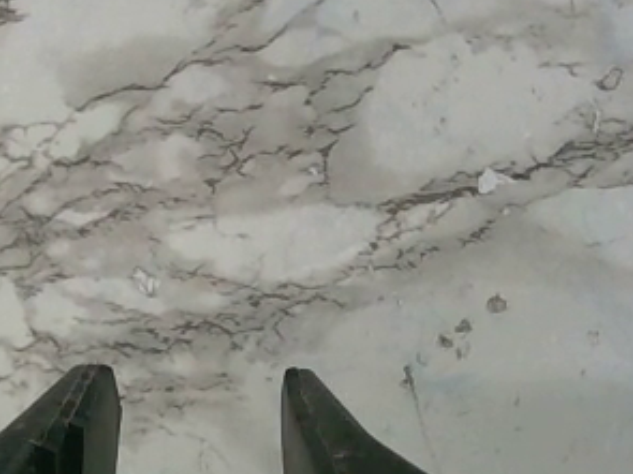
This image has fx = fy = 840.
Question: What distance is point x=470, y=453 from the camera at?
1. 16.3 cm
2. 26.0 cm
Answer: 2.

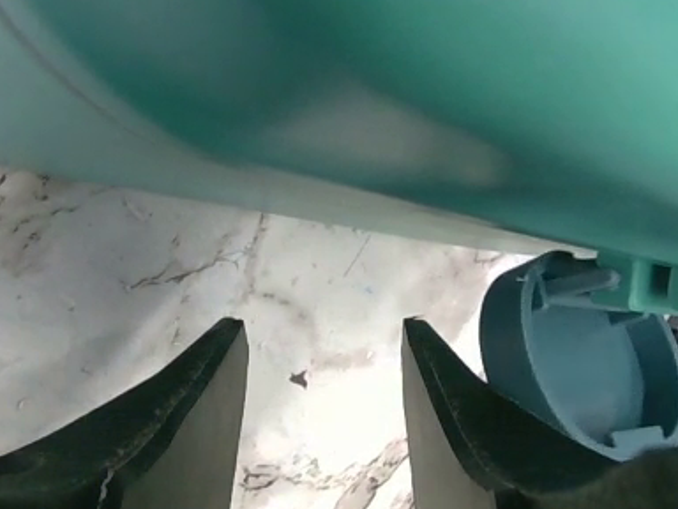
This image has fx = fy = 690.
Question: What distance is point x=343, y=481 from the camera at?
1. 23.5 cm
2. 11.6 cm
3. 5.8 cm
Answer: 1.

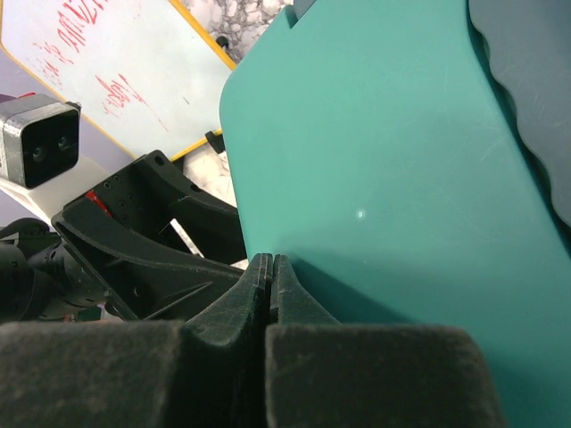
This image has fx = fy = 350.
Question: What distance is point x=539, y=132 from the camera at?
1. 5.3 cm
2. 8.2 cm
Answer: 2.

